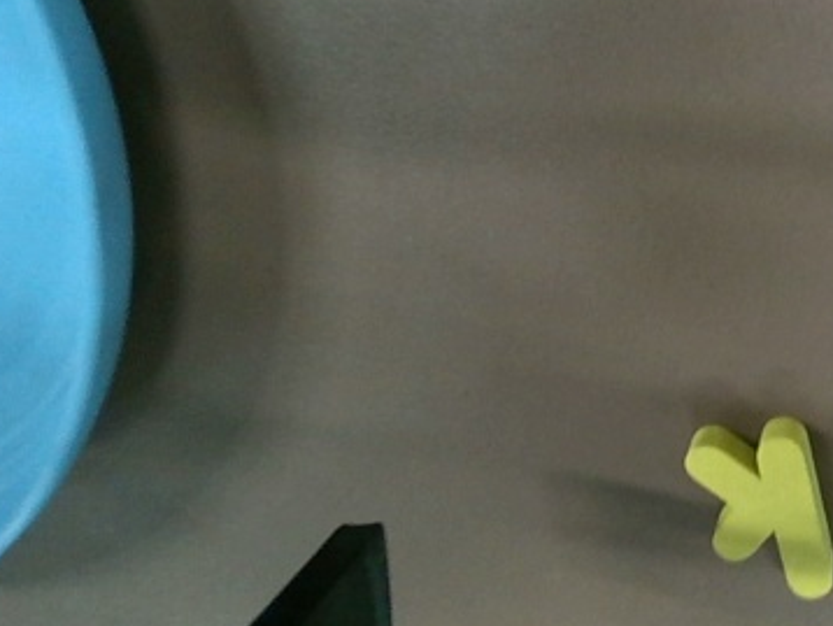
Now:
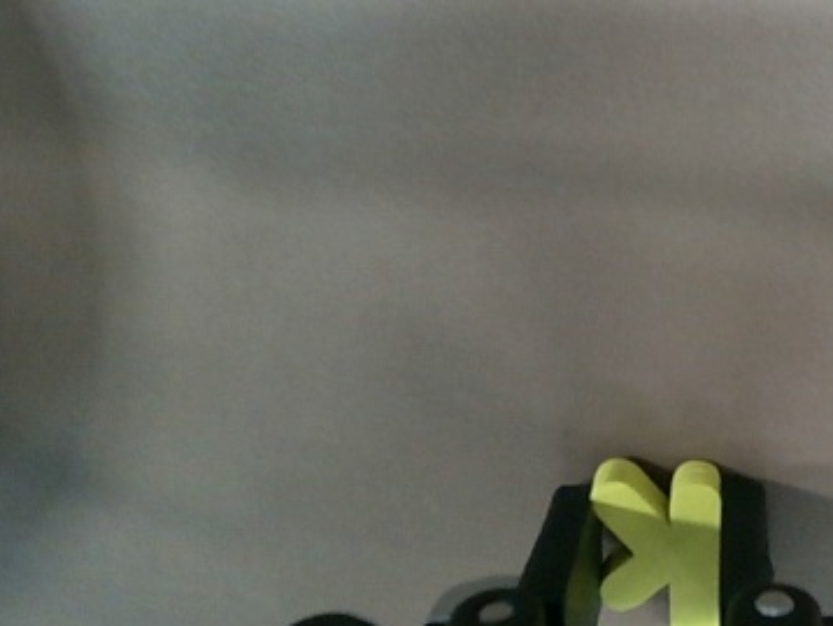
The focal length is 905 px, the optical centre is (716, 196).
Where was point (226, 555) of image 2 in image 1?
[391, 490]
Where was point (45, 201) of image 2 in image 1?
[235, 161]
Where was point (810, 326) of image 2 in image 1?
out of view
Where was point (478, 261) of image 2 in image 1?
[634, 221]
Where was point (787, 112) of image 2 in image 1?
out of view
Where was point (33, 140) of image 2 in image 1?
[226, 105]
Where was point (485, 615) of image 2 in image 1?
on the gripper
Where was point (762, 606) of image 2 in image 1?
on the gripper
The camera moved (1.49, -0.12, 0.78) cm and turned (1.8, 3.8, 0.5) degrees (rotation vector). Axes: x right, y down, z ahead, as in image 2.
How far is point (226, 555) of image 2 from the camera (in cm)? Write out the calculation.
Same point in image 1: (391, 490)
Lens distortion: small
With the camera's turn undone = (391, 490) rotated by (-1.8, -3.8, -0.5) degrees = (320, 533)
Shift in x = 320 - 226 = 94 px
Pixels from centre = 320 - 716 = -396 px
Depth = (focal length * move right - pixels from centre * move ahead) / shift = (905 * 1.49 - (-396) * 0.78) / 94 = (1348.45 - (-308.88)) / 94 = 1657.33 / 94 = 17.6 cm
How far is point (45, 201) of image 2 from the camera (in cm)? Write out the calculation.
Same point in image 1: (235, 161)
Lens distortion: too large to triangulate
Depth by eye ≈ 15.6 cm
